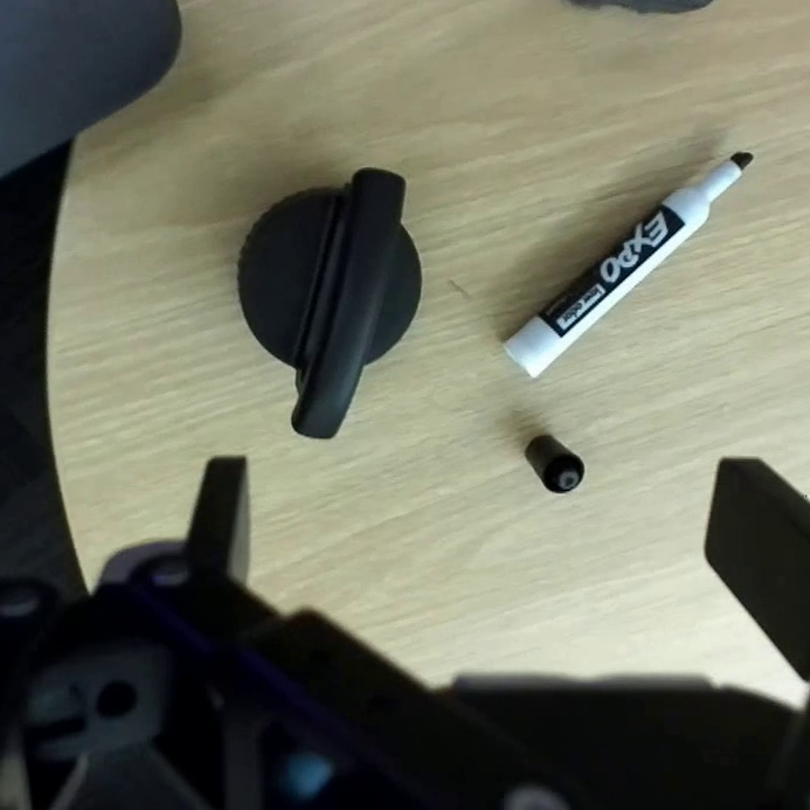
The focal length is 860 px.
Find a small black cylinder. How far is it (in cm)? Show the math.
Location: (555, 461)
Edge pixels: (531, 442), (576, 486)
Apparent size = √((576 - 531)² + (486 - 442)²) = 63 px
Physical size ≈ 2.6 cm
Distance from the camera = focal length × physical size / apparent size = 860 × 2.6 / 63 = 35.5 cm
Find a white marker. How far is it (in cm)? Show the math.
Location: (555, 329)
Edge pixels: (517, 362), (747, 153)
Apparent size = √((747 - 517)² + (362 - 153)²) = 311 px
Physical size ≈ 11.9 cm
Distance from the camera = focal length × physical size / apparent size = 860 × 11.9 / 311 = 32.9 cm
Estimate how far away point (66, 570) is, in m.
1.20
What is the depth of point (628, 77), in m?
0.33
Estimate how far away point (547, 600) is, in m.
0.40
